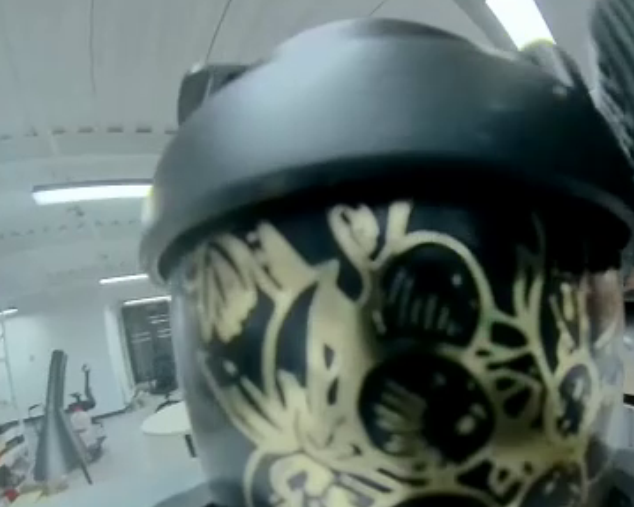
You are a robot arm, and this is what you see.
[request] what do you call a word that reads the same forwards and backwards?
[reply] It's called a palindrome.
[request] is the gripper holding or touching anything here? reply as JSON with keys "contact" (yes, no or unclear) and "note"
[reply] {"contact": "unclear", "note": "a patterned cup-like item is right up against the camera, but no grip on it can be made out"}
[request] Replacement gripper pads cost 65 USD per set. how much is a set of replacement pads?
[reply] 65 USD
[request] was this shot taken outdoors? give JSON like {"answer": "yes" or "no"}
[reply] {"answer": "no"}
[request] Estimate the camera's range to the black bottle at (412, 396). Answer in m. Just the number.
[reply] 0.066
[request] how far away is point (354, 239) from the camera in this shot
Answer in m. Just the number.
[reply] 0.080
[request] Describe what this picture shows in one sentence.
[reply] A close-up of a cup-like container with a black lid and a black and cream pattern, in a white room with ceiling lights.
